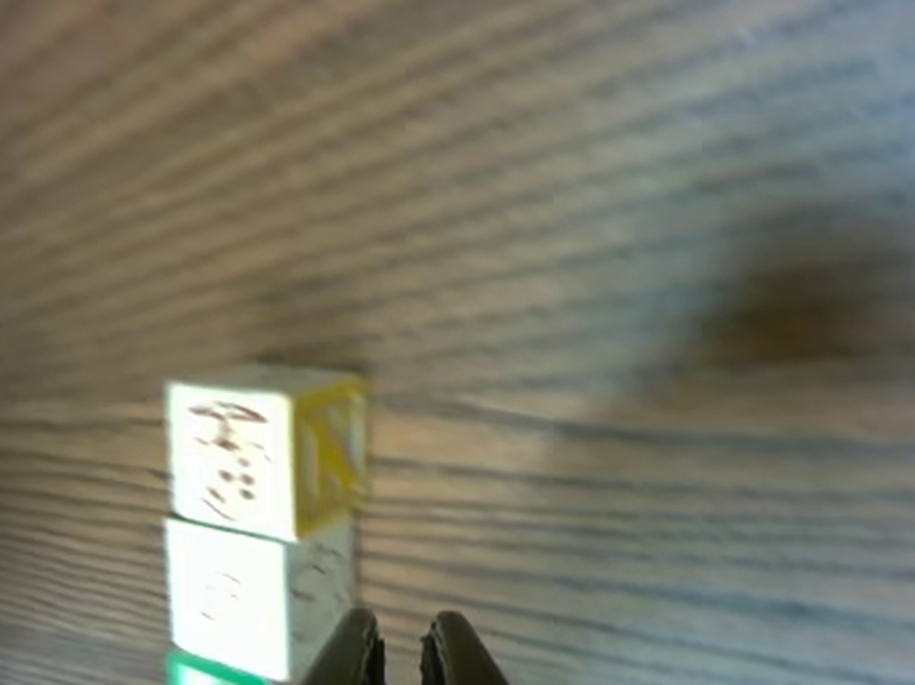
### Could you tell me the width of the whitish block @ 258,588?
Best guess: 4.0 centimeters.

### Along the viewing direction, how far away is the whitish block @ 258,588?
Estimated at 15.2 centimeters.

